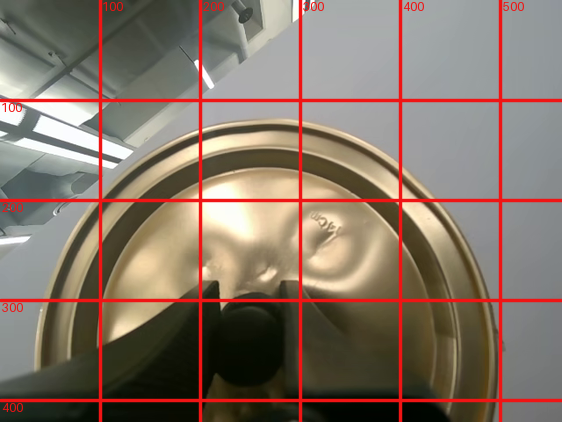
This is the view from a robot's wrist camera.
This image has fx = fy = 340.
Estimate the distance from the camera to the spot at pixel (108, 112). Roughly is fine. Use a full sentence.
The distance between the lens and the spot at pixel (108, 112) is 1.68 meters.
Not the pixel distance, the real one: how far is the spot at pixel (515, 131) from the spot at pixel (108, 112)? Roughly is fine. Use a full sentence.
The spot at pixel (515, 131) and the spot at pixel (108, 112) are 1.79 meters apart.
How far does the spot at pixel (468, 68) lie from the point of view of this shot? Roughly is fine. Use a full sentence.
Seen from the camera, the spot at pixel (468, 68) lies at a depth of 0.31 meters.
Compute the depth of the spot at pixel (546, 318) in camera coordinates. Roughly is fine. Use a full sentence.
The spot at pixel (546, 318) lies at roughly 0.26 meters from the camera.
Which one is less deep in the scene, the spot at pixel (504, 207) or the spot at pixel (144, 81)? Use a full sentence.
Between the spot at pixel (144, 81) and the spot at pixel (504, 207), the nearer to the camera turns out to be the spot at pixel (504, 207).
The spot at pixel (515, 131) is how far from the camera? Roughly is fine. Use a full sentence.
Along the camera's viewing axis, the spot at pixel (515, 131) is 0.29 meters out.
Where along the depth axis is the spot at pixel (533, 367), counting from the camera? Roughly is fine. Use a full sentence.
From the lens, the spot at pixel (533, 367) is about 0.26 meters away.
